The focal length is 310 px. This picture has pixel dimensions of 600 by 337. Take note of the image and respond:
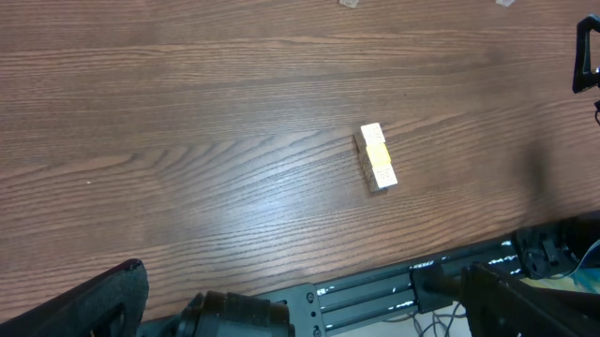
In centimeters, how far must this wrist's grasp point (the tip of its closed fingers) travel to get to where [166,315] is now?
30.7

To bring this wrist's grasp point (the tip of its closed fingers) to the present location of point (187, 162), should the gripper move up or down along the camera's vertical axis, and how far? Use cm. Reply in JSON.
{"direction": "up", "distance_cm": 4.3}

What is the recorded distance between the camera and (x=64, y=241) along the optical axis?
34.7cm

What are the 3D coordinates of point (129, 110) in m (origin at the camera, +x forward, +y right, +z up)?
(0.402, -0.228, 0.078)

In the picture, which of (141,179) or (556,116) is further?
(556,116)

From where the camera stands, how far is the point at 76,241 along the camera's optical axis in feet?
1.15

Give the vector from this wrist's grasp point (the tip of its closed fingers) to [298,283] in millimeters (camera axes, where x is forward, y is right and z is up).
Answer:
(289, -2, -110)

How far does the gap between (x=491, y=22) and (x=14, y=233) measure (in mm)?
812

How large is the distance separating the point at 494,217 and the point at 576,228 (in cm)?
9.7

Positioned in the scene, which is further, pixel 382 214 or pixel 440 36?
pixel 440 36

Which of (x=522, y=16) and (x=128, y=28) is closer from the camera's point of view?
(x=128, y=28)

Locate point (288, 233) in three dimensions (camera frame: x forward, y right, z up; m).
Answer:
(0.399, -0.017, -0.084)

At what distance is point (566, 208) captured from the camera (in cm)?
49.5

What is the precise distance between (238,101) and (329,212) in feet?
0.67

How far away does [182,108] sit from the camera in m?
0.42

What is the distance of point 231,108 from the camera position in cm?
43.1

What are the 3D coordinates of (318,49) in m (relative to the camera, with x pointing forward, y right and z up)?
(0.486, 0.027, 0.192)

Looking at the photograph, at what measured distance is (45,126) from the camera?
376 millimetres

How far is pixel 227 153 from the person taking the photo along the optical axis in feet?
1.35

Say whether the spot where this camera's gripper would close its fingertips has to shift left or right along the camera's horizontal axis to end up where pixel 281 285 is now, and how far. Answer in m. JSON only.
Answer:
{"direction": "left", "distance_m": 0.023}

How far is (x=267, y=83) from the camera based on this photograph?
0.45 meters

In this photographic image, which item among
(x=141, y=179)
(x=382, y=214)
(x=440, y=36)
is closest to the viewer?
(x=141, y=179)

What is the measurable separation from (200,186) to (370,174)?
230 millimetres

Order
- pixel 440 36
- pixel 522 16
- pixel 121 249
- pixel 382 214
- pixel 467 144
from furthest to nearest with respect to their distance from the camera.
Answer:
pixel 522 16, pixel 440 36, pixel 467 144, pixel 382 214, pixel 121 249

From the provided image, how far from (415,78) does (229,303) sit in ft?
1.48

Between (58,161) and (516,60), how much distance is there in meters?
0.75

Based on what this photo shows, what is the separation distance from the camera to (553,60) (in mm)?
583
